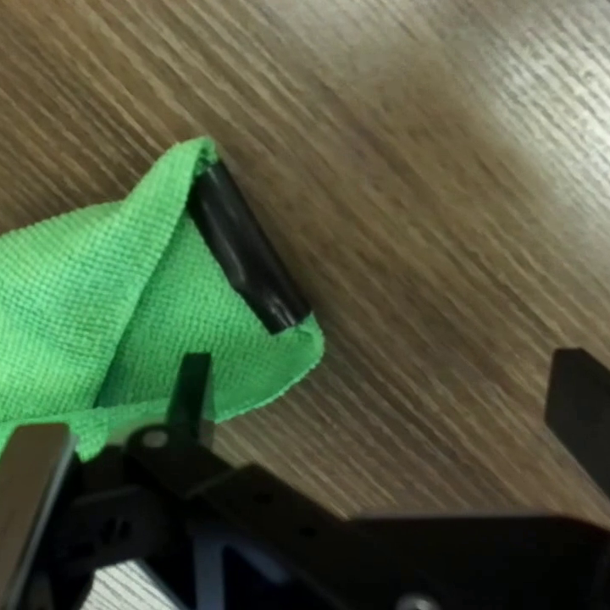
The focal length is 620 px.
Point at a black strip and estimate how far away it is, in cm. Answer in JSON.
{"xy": [248, 246], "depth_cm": 17.1}
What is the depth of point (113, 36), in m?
0.163
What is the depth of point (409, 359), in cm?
18.3
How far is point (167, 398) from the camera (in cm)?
18.4
